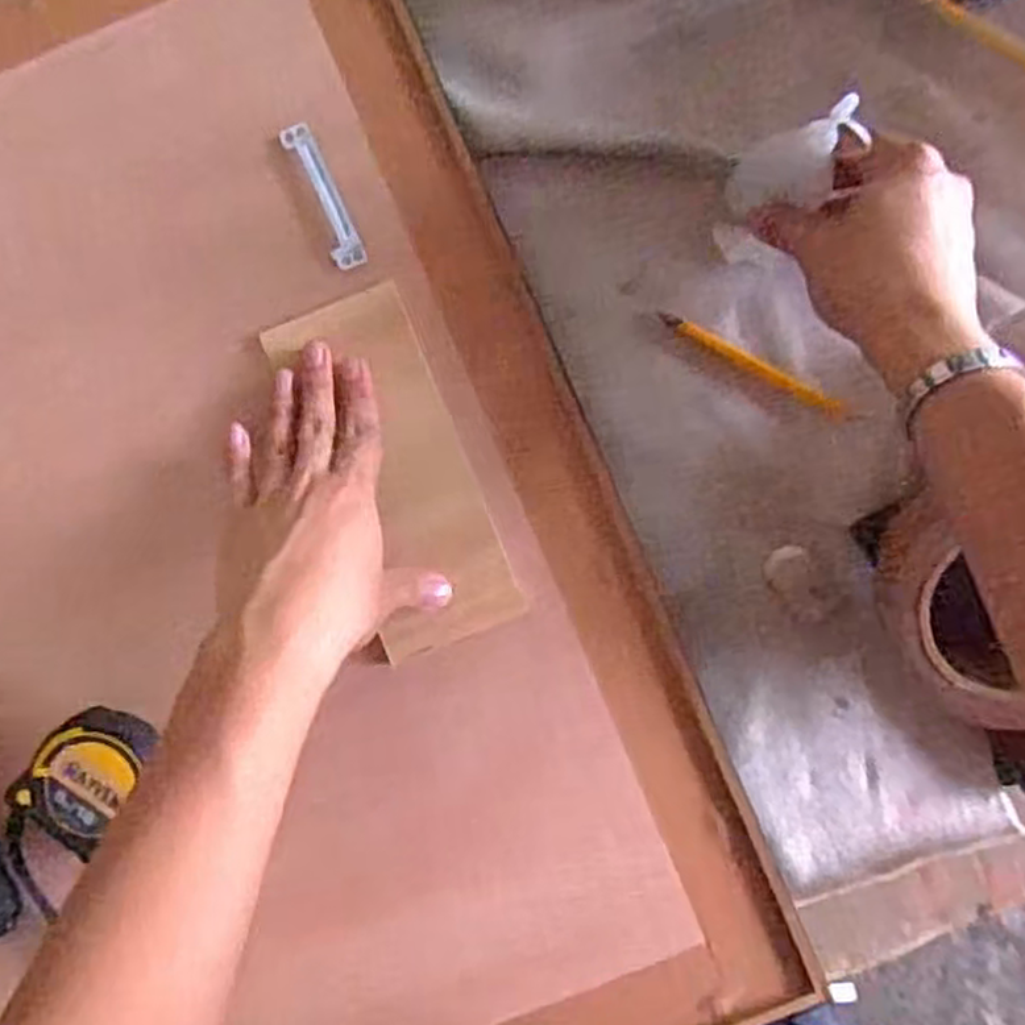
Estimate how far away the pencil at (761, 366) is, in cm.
51.7
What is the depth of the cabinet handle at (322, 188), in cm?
51.5
